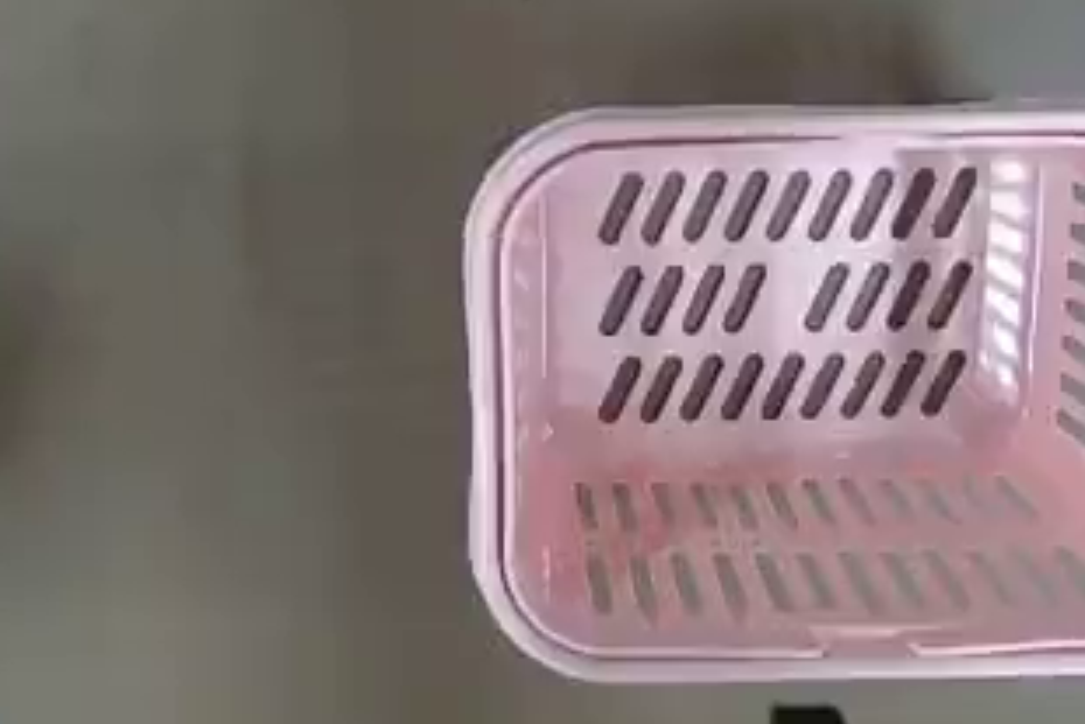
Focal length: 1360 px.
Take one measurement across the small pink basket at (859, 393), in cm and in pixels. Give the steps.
Actual size ≈ 19.1 cm
Edge pixels: (884, 112), (888, 671)
Size in the image = √((888 - 884)² + (671 - 112)²) = 559 px
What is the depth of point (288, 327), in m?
0.608
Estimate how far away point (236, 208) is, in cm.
59.7
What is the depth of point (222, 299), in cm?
60.5
